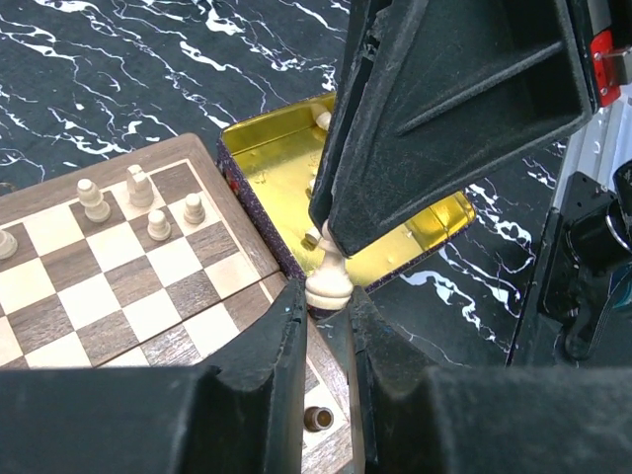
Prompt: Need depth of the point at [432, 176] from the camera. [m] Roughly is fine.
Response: Close to 0.12 m.

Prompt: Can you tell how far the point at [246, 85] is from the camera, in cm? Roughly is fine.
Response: Looks like 44 cm.

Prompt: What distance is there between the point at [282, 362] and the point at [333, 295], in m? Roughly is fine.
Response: ~0.05 m

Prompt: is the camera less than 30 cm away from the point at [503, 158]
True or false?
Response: True.

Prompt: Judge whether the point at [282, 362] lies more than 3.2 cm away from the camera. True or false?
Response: True.

